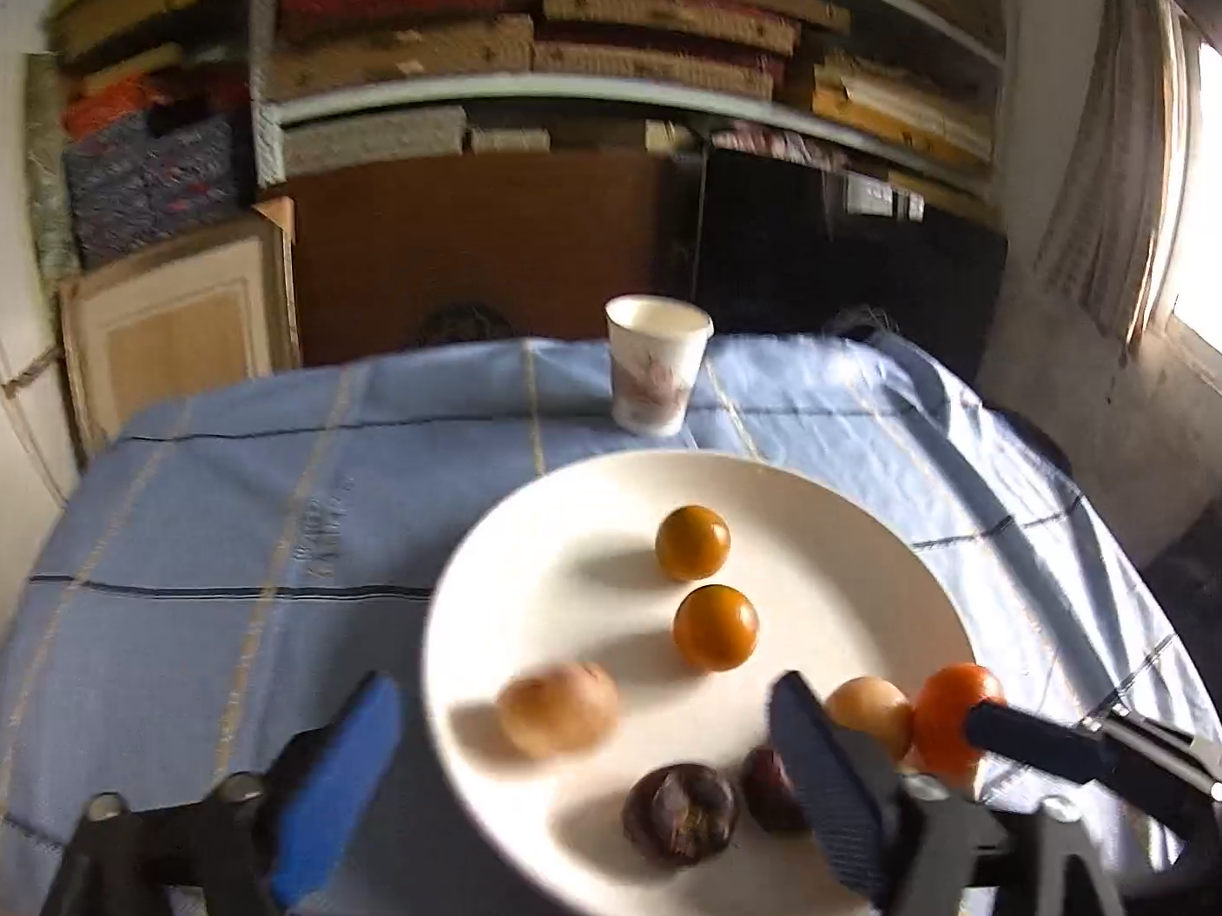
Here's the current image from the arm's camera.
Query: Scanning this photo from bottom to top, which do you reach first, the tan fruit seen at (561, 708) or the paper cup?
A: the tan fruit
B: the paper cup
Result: A
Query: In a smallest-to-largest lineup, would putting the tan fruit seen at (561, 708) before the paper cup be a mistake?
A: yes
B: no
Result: B
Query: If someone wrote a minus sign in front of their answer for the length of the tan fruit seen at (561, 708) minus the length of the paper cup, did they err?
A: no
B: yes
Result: A
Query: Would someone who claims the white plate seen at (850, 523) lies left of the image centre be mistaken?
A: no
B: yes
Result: B
